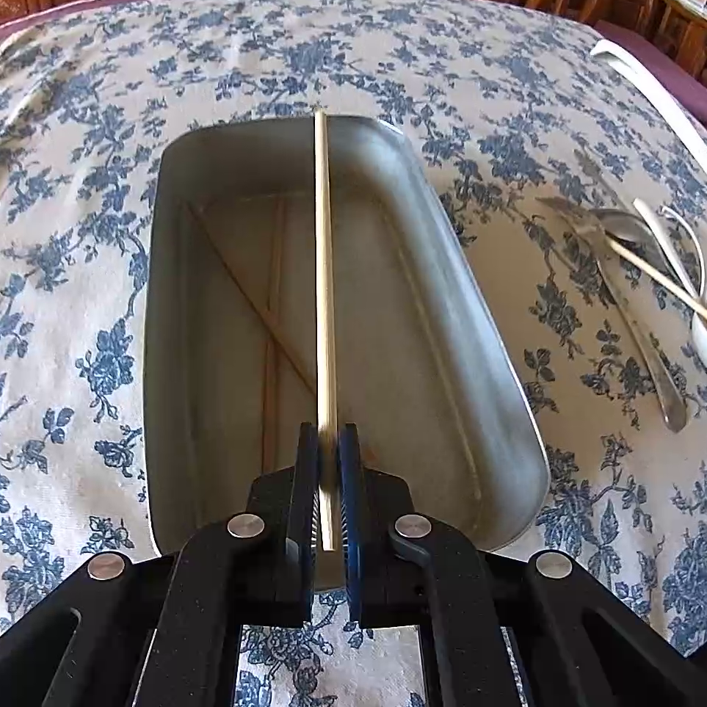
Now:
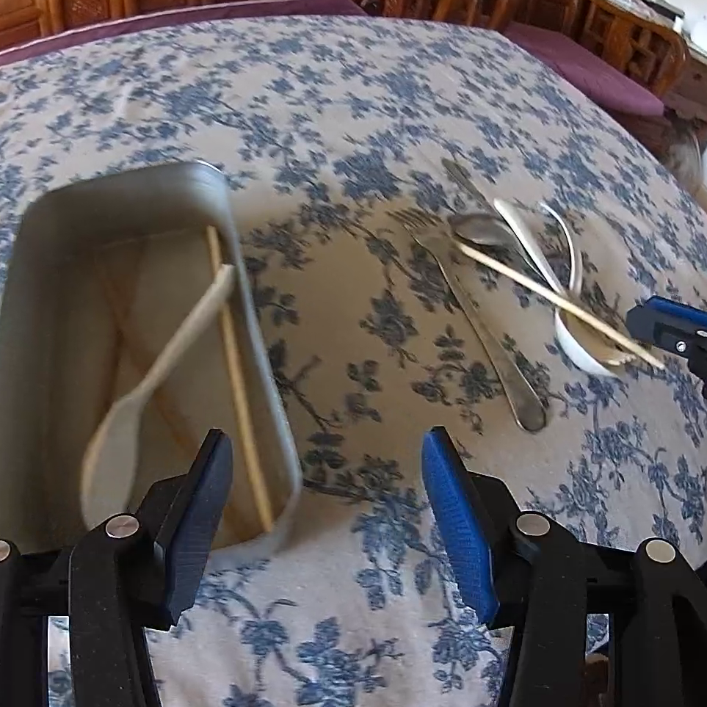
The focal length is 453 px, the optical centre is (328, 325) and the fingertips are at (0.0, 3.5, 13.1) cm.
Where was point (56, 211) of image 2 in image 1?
[201, 153]
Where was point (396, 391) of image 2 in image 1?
[568, 382]
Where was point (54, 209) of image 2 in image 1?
[199, 150]
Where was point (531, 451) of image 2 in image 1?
[675, 448]
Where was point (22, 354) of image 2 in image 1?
[168, 313]
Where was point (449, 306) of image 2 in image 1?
[603, 300]
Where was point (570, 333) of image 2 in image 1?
out of view
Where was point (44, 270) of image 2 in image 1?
[180, 218]
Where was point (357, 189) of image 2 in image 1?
[506, 170]
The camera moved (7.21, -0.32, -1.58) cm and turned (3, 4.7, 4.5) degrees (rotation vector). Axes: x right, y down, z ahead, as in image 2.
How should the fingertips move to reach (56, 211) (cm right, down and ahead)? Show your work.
In image 1: (201, 153)
Lens distortion: too large to triangulate
Depth by eye ≈ 22.9 cm
Right of the camera ≈ -16.3 cm
Down from the camera ≈ -6.8 cm
Offset = (right, down, depth) - fingertips = (-16.3, -6.8, 22.9) - (0.0, 3.5, 13.1) = (-16.3, -10.3, 9.8) cm
Is that point where the fingertips would close? no
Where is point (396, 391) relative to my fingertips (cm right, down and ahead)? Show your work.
In image 1: (568, 382)
Lens distortion: too large to triangulate
Depth by eye ≈ 22.9 cm
Right of the camera = (x - centre x) * depth / focal length = (396 - 328) * 22.9 / 453 = 3.4 cm
Down from the camera = (y - centre y) * depth / focal length = (391 - 325) * 22.9 / 453 = 3.3 cm
Offset = (right, down, depth) - fingertips = (3.4, 3.3, 22.9) - (0.0, 3.5, 13.1) = (3.4, -0.2, 9.8) cm
Is that point where the fingertips would close? no
